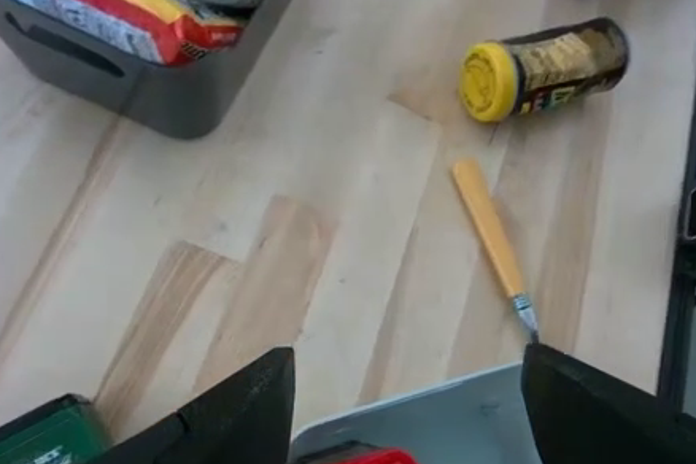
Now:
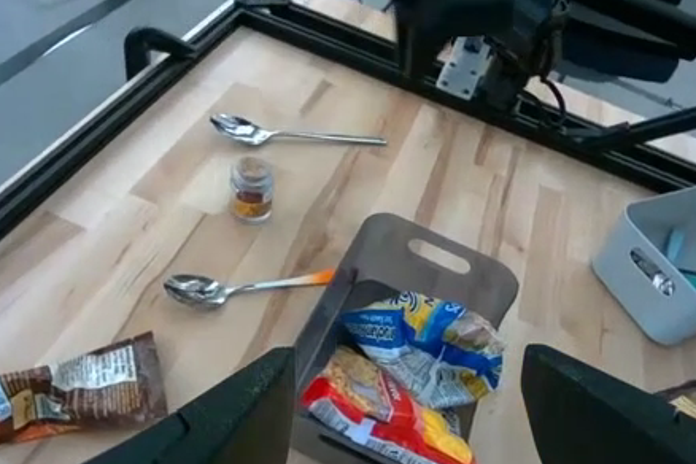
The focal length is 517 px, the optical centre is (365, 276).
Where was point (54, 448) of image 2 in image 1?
out of view
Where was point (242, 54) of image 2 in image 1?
out of view
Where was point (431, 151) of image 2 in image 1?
out of view
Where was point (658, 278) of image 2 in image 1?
out of view
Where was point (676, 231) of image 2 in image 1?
out of view
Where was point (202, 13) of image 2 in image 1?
out of view
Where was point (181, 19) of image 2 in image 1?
out of view
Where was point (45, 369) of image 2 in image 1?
out of view
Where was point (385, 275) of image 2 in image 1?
out of view
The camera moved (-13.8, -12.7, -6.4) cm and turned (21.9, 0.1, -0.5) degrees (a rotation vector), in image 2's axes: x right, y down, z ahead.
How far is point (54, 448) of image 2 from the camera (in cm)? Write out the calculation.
In image 1: out of view, so can't triangulate
Depth by eye ≈ 34.7 cm
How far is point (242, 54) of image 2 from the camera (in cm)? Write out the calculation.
In image 1: out of view, so can't triangulate
Depth by eye ≈ 66.4 cm
